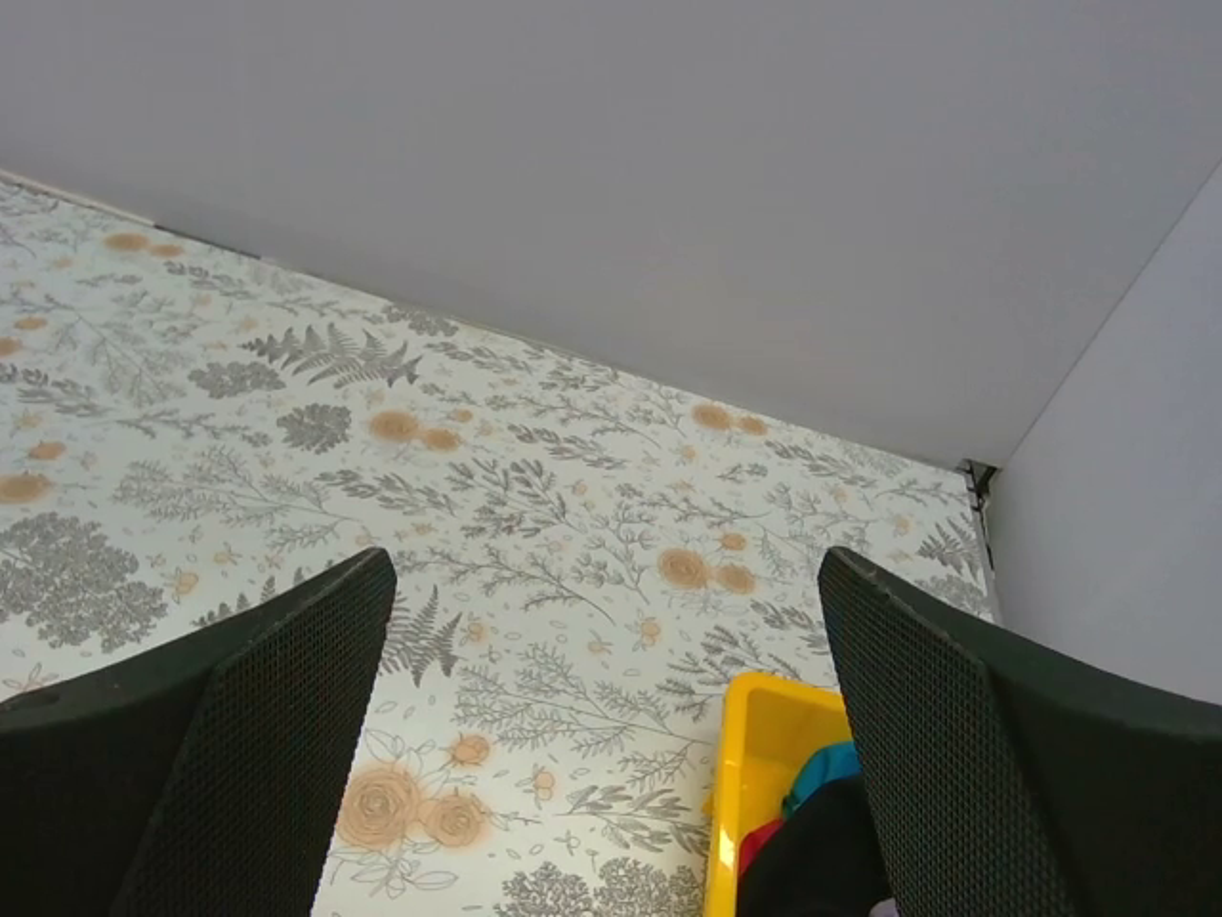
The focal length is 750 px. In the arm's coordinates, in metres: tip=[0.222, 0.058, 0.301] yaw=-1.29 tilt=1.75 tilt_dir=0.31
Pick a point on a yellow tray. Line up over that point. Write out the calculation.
Yellow tray: at (778, 721)
Where the gripper would land: below the image
Gap right in the image: about 0.144 m
Gap up in the image: about 0.134 m
Image right, in the arm's axes = (cos(yaw), sin(yaw)) = (cos(-1.29), sin(-1.29)) = (0.277, -0.961)
Image up, in the arm's axes = (-sin(yaw), cos(yaw)) = (0.961, 0.277)
Move = gap right * image right + gap up * image up = 0.144 * (0.277, -0.961) + 0.134 * (0.961, 0.277) = (0.169, -0.101) m
Target = tip + move = (0.222, 0.058) + (0.169, -0.101) = (0.391, -0.043) m
Length of the move = sqrt(0.169^2 + (-0.101)^2) = 0.197 m
Lined up already (within 0.02 m)? 0.197 >= 0.02, so no
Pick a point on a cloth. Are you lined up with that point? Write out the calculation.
Cloth: at (833, 763)
Where the gripper would land: below the image
Gap right in the image: about 0.165 m
Gap up in the image: about 0.103 m
Image right, in the arm's axes = (cos(yaw), sin(yaw)) = (cos(-1.29), sin(-1.29)) = (0.277, -0.961)
Image up, in the arm's axes = (-sin(yaw), cos(yaw)) = (0.961, 0.277)
Move = gap right * image right + gap up * image up = 0.165 * (0.277, -0.961) + 0.103 * (0.961, 0.277) = (0.145, -0.130) m
Target = tip + move = (0.222, 0.058) + (0.145, -0.130) = (0.367, -0.072) m
Length of the move = sqrt(0.145^2 + (-0.130)^2) = 0.195 m
Lined up (within 0.02 m)? 0.195 >= 0.02, so no
